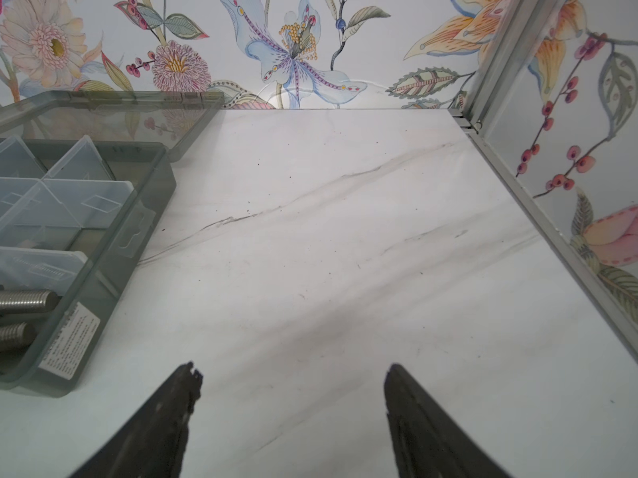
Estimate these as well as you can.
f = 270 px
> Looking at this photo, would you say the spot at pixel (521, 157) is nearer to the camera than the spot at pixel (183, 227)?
no
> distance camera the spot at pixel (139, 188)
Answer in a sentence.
In this image, the depth of the spot at pixel (139, 188) is roughly 19.8 cm.
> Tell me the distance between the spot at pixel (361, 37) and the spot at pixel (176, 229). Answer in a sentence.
The real-world distance between the spot at pixel (361, 37) and the spot at pixel (176, 229) is approximately 36.0 cm.
